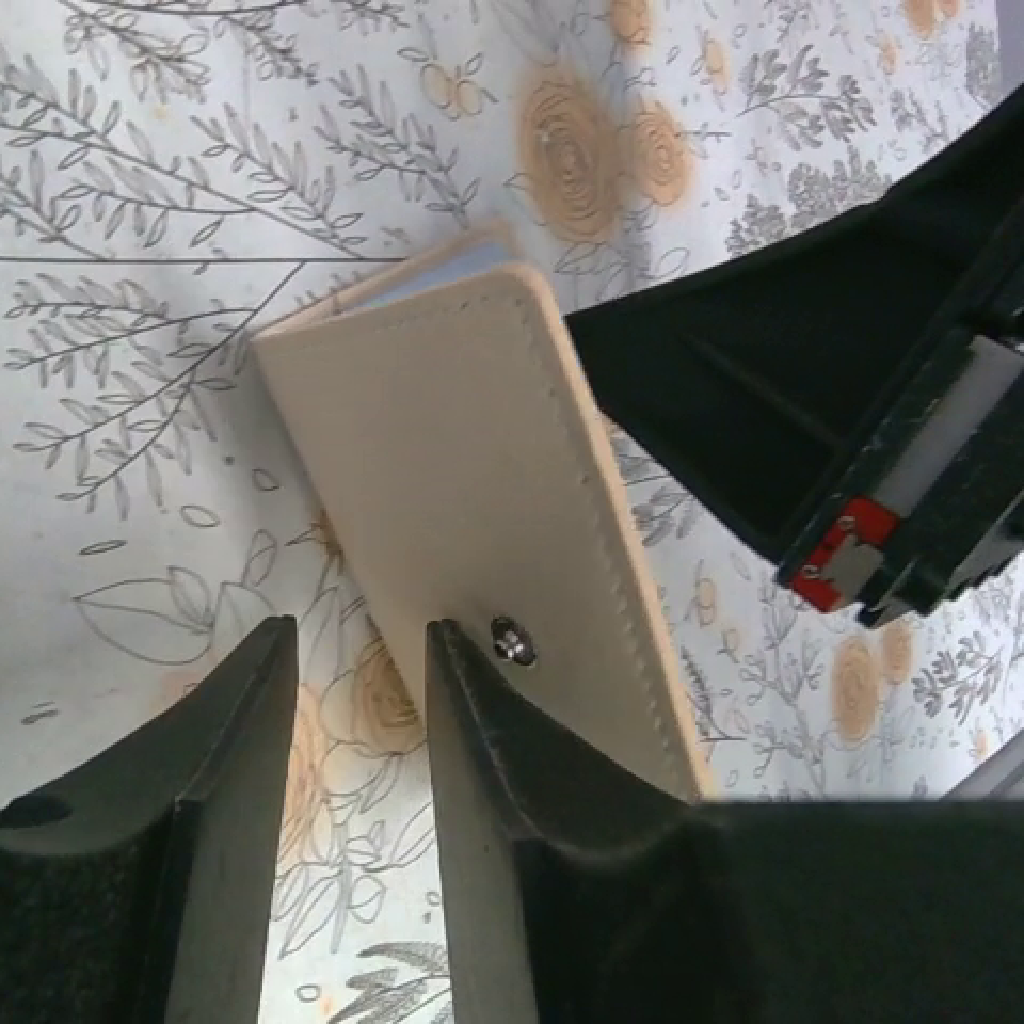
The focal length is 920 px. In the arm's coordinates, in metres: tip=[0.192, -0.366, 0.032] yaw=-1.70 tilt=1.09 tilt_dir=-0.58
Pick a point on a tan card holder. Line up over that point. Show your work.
Tan card holder: at (429, 393)
Where the gripper would land: (265, 628)
Error right in the picture: about -0.005 m (measured in the arm's xy plane; from this camera angle, the point appears right of the landing spot)
Error up in the picture: about 0.037 m
Picture right, in the arm's axes = (cos(yaw), sin(yaw)) = (cos(-1.70), sin(-1.70)) = (-0.129, -0.992)
Picture up, in the arm's axes = (-sin(yaw), cos(yaw)) = (0.992, -0.129)
Move = error right * picture right + error up * picture up = -0.005 * (-0.129, -0.992) + 0.037 * (0.992, -0.129) = (0.037, 0.000) m
New position = tip + move = (0.192, -0.366) + (0.037, 0.000) = (0.229, -0.366) m
Length of the move = sqrt(0.037^2 + 0.000^2) = 0.037 m
Lined up before the move (within 0.02 m)? 0.037 >= 0.02, so no
